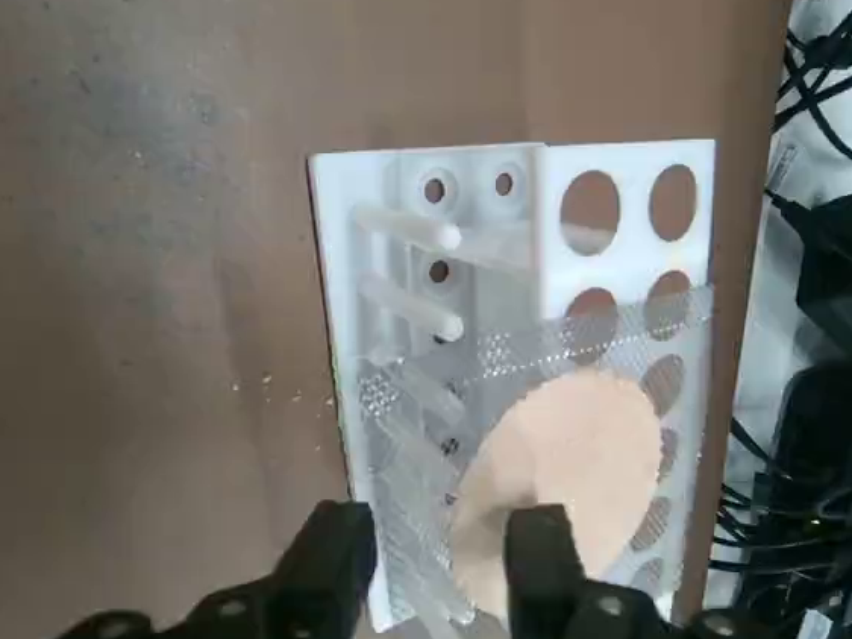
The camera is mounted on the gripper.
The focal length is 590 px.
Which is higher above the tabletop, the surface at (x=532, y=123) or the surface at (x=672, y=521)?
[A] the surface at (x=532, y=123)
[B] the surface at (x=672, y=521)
B

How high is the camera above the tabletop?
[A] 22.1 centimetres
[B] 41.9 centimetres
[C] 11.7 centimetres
A

